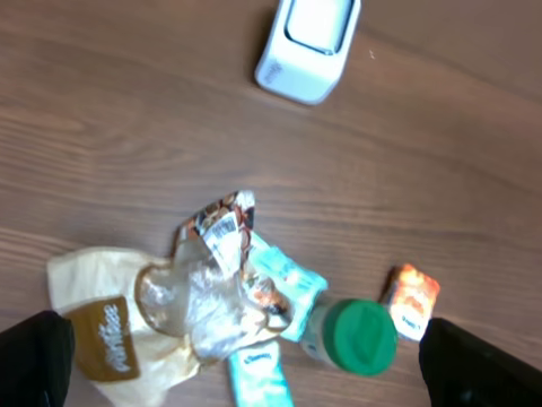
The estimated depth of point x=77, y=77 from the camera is 37.8 cm.
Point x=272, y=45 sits 40.3 cm from the camera.
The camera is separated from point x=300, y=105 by 46.9 cm.
